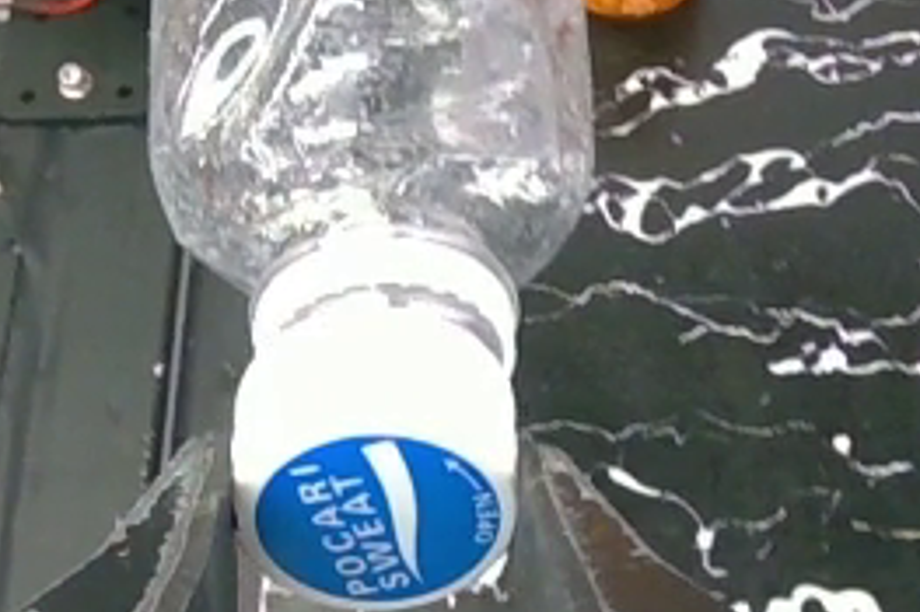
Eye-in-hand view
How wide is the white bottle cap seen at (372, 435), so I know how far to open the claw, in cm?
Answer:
About 2.8 cm
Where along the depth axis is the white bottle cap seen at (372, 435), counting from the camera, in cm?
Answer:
About 13.1 cm
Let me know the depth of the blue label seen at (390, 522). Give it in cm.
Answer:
About 13.6 cm
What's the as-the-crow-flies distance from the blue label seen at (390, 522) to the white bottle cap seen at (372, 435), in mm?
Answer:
About 11 mm
